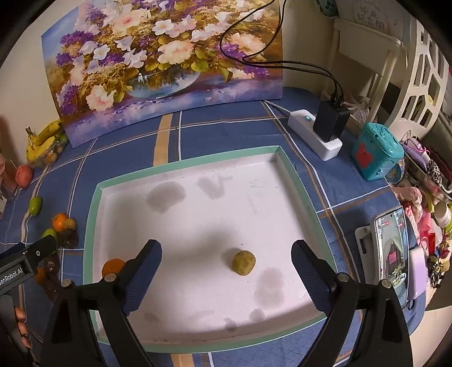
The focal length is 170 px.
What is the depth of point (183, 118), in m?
0.34
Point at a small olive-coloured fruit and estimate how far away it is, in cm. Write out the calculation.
Location: (243, 261)
Opposite edges: (237, 274), (249, 251)
Size in pixels = √((249 − 237)² + (274 − 251)²) = 26 px
True size ≈ 2.6 cm
Distance = focal length × true size ÷ size in pixels = 170 × 2.6 ÷ 26 = 17.0 cm
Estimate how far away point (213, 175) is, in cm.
25.0
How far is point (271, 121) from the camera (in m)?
0.33
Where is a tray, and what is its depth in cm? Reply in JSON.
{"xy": [208, 208], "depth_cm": 22.3}
